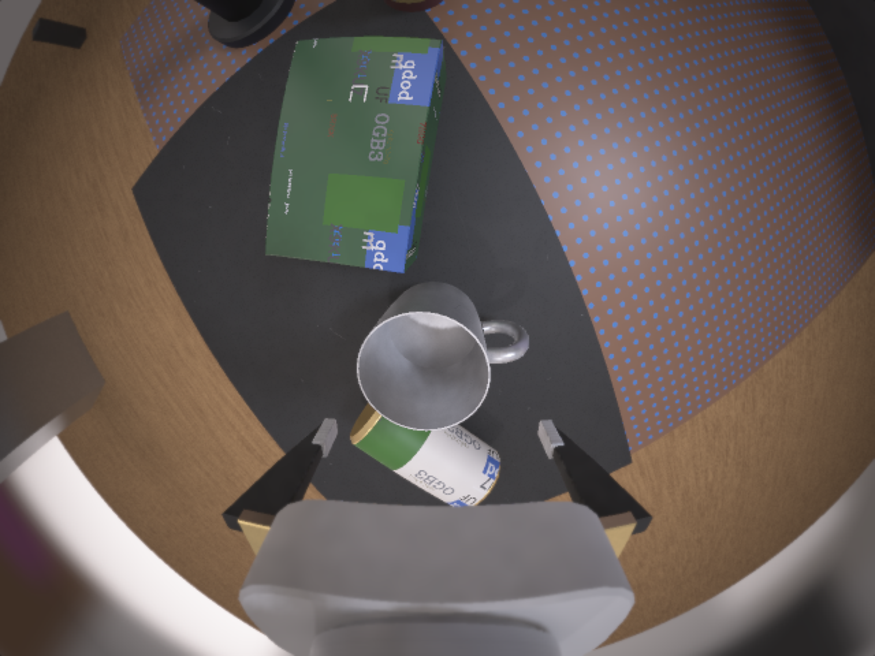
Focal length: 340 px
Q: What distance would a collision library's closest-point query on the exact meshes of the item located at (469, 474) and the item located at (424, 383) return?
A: 1 cm
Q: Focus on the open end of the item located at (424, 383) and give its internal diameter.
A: 8 cm
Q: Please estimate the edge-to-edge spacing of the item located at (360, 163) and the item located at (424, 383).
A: 2 cm
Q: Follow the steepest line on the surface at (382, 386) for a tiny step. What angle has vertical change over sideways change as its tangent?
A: 90 deg
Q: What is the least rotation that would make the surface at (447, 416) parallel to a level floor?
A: 90 deg
